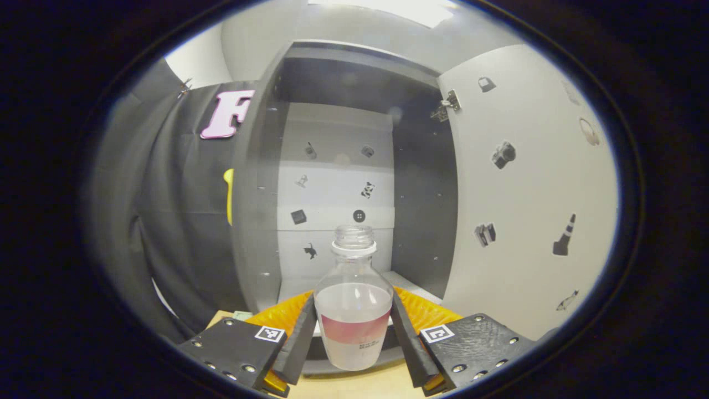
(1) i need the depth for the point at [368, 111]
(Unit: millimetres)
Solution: 597 mm
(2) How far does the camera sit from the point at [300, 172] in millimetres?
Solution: 521 mm
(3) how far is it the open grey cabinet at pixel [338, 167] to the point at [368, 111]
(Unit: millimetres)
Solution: 290 mm
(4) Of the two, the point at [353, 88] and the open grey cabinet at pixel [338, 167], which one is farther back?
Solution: The open grey cabinet at pixel [338, 167]
